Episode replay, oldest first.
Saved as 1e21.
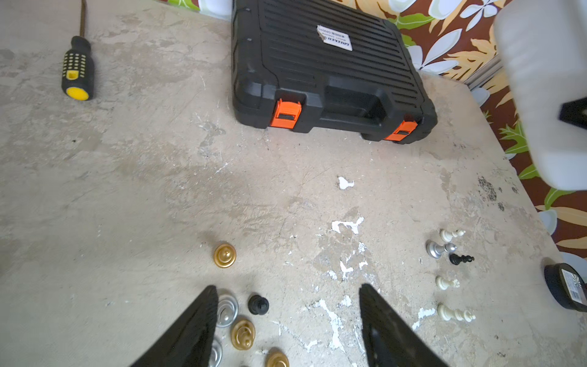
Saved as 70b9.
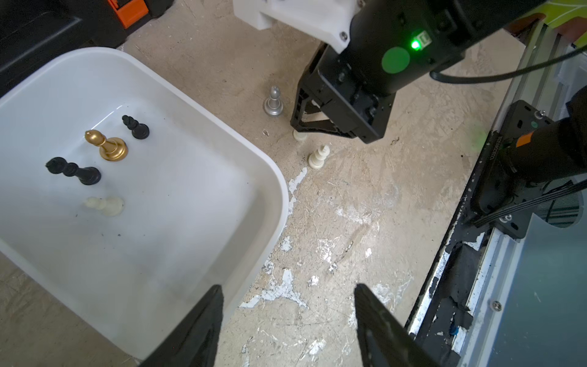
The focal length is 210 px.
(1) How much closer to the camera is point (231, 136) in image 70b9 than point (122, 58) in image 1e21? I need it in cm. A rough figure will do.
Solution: 12
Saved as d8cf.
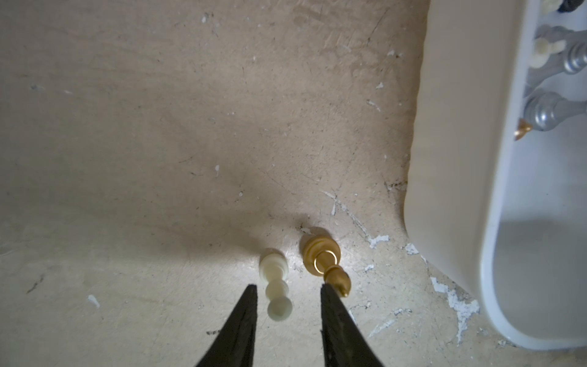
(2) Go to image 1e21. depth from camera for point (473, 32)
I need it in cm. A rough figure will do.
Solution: 55
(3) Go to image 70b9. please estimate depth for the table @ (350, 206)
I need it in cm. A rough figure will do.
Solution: 25
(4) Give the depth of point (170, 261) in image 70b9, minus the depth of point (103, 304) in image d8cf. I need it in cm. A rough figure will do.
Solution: 8
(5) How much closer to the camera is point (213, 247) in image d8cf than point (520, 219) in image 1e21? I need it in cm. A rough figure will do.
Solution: 34
